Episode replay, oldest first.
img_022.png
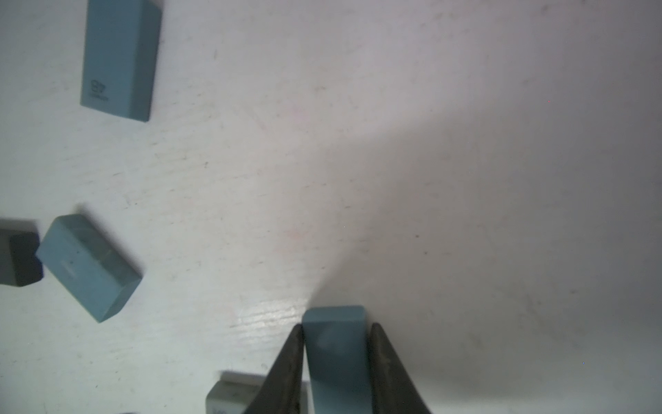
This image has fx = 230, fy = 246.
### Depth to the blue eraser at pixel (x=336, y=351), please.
8.4 centimeters

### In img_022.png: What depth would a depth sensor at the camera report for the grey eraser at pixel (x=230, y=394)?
9.7 centimeters

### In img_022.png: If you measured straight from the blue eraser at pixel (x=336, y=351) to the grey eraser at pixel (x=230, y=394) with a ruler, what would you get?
5.3 centimeters

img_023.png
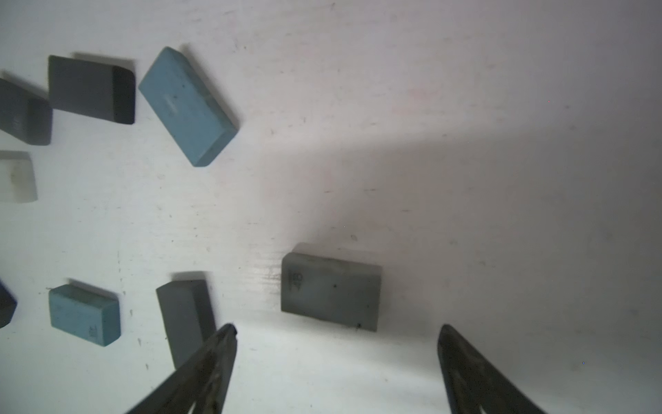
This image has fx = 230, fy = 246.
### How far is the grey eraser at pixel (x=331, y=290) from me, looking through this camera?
10.0 centimeters

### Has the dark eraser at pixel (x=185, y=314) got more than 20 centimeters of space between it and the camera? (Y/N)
N

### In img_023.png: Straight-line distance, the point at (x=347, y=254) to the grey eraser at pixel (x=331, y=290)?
1.6 centimeters

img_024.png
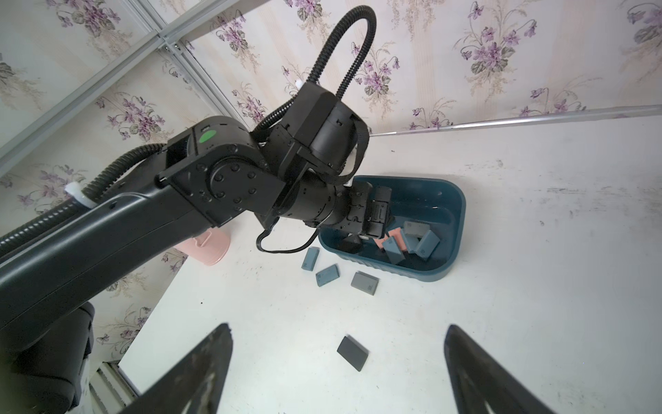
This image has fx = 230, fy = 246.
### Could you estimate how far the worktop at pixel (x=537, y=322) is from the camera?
30.1 centimeters

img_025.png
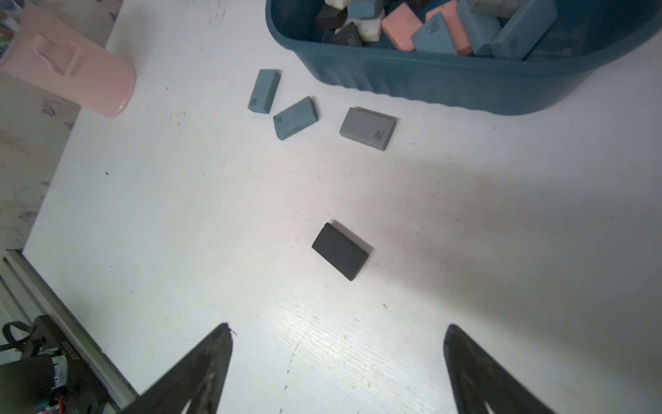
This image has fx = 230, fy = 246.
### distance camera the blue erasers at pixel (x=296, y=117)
23.2 centimeters

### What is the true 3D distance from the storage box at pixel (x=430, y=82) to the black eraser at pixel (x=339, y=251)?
13.4 centimeters

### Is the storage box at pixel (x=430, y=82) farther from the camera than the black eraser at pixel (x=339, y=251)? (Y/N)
N

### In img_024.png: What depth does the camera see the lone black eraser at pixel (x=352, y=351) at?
36.3 centimeters

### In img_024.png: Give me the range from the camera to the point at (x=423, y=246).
39.3 centimeters

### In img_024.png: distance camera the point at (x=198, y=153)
17.2 centimeters

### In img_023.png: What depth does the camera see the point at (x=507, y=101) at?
8.3 centimeters

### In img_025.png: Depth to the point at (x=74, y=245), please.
36.2 centimeters

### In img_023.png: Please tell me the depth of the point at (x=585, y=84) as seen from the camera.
7.8 centimeters

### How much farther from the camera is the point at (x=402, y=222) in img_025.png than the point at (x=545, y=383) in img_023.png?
9.3 centimeters

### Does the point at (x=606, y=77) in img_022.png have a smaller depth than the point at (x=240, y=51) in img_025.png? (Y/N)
Y

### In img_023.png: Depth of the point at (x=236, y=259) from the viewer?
11.9 centimeters

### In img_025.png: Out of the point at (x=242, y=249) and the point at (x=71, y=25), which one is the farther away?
the point at (x=71, y=25)

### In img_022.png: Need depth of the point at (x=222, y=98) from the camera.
8.4 centimeters

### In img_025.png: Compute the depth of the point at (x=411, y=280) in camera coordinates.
17.8 centimeters

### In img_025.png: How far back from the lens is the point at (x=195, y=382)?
7.3 centimeters

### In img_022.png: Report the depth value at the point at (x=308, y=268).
8.8 centimeters

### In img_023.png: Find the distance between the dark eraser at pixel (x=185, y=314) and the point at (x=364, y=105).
13.0 centimeters

